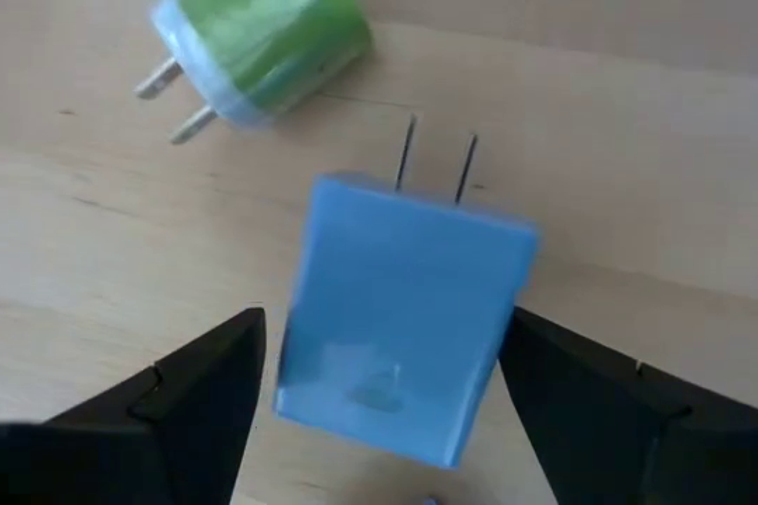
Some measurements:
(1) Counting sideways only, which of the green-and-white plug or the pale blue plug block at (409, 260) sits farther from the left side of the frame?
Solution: the pale blue plug block
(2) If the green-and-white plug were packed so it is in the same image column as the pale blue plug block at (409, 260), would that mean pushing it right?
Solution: yes
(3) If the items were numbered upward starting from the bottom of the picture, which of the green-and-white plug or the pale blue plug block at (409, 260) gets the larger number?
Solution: the green-and-white plug
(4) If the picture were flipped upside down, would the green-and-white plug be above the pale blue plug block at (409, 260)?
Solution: no
